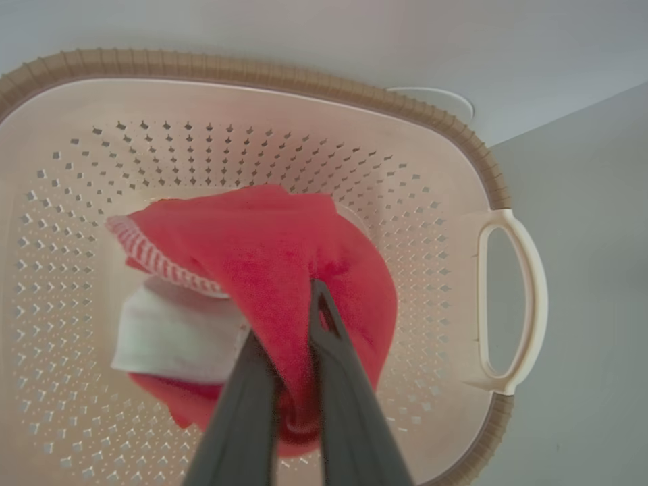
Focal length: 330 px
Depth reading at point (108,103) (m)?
Roughly 0.157 m

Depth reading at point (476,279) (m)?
Roughly 0.196 m

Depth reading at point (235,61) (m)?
Roughly 0.154 m

